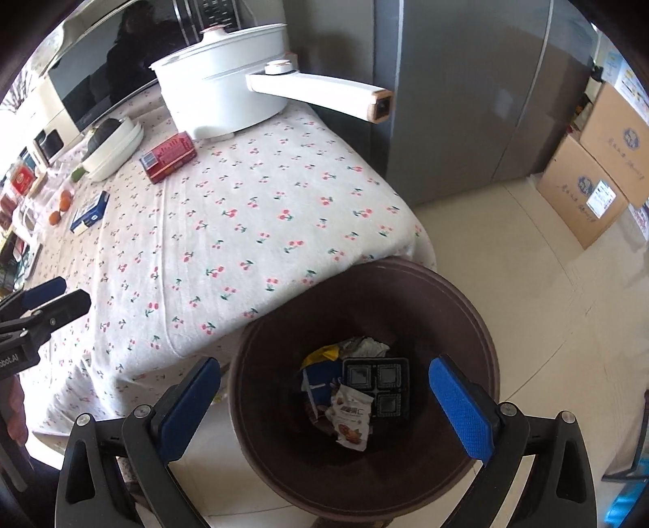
Estimate how far from the lens the surface at column 415, row 336 is.
Answer:
33.1 centimetres
Estimate, in the real 3D scene, the distance from the surface at column 356, row 139 to the black tray at column 377, row 389.
Answer:
50.8 centimetres
Which lies at the greater depth: the grey fridge at column 466, row 102 or the dark brown bin at column 365, row 479?
Answer:
the grey fridge
